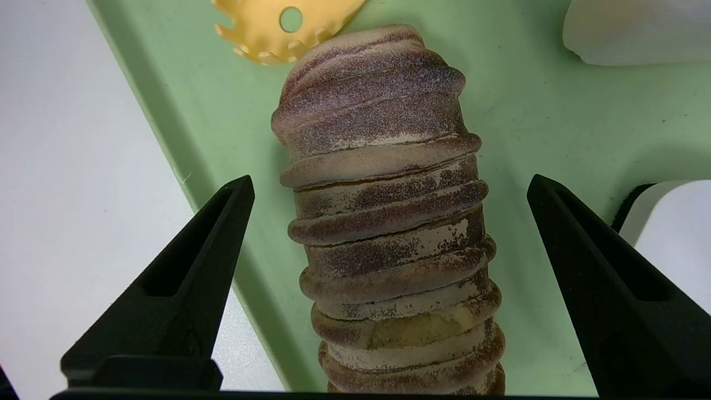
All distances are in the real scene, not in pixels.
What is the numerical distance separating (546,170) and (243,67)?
5.35 inches

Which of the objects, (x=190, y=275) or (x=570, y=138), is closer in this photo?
(x=190, y=275)

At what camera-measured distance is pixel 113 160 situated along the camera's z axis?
0.538 feet

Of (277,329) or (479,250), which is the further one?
(277,329)

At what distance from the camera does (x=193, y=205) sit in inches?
5.94

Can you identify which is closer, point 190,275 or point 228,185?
point 190,275

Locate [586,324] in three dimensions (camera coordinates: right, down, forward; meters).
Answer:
(0.059, 0.031, 0.093)

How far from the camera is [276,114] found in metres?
0.122

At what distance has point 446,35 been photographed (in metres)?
0.145

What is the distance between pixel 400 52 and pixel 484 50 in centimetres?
5.0

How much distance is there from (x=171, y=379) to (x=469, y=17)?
0.507 feet

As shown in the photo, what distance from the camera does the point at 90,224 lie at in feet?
0.548

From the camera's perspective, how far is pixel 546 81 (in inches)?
5.76

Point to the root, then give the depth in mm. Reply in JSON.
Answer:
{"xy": [389, 223], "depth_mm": 109}

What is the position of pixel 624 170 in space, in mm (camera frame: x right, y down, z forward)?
(110, -14, 148)

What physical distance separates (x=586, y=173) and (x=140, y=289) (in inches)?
6.39

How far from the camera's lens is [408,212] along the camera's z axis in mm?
109

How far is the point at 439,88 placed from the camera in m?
0.116
